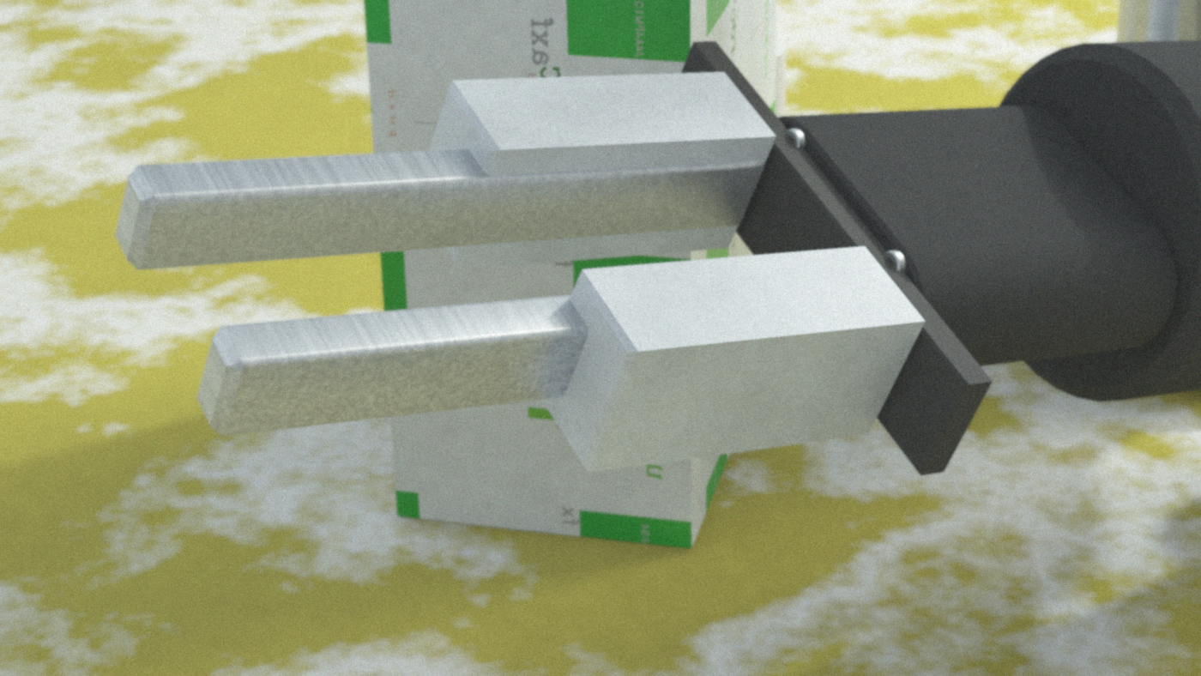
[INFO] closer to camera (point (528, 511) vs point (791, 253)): Point (791, 253)
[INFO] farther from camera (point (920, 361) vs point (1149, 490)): Point (1149, 490)
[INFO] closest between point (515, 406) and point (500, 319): Point (500, 319)
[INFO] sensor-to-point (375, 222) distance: 377 mm
